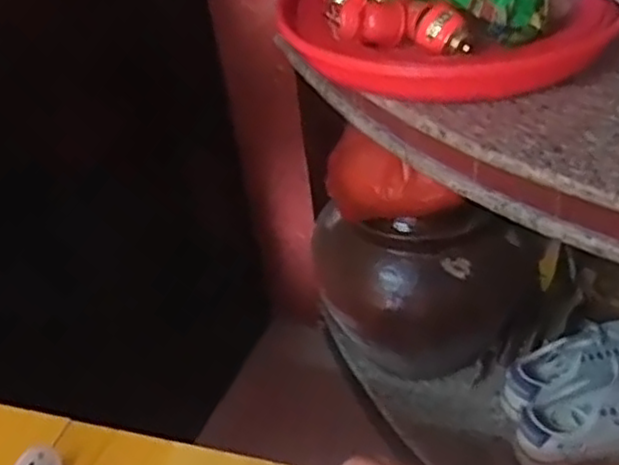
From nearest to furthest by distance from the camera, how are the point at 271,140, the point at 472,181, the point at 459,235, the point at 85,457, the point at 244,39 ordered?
the point at 85,457, the point at 472,181, the point at 459,235, the point at 244,39, the point at 271,140

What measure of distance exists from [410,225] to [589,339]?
12.91 inches

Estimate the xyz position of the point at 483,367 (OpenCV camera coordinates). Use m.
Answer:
(0.255, 0.197, 1.067)

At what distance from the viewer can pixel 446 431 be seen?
1.017 meters

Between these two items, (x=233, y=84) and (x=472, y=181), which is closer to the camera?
(x=472, y=181)

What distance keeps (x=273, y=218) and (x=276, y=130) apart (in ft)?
0.516

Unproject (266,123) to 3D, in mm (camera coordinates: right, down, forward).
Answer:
(-62, -157, 1047)

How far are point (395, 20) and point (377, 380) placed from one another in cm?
58.9

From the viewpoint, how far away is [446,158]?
650 millimetres

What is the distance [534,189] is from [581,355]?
0.513m

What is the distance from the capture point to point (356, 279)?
0.948m

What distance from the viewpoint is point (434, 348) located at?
0.989 meters

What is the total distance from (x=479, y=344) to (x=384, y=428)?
18.4cm

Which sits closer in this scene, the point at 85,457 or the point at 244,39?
the point at 85,457

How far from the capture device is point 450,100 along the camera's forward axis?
651 mm

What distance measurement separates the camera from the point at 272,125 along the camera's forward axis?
104.8 cm

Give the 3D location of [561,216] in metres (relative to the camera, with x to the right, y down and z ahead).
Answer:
(0.204, -0.013, 0.580)

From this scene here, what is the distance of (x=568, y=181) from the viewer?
0.553m

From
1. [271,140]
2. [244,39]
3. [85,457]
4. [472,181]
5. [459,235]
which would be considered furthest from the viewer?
[271,140]

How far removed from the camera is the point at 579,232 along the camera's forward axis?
56.9 centimetres

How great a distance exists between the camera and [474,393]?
1080mm

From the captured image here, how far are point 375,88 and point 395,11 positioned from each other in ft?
0.268
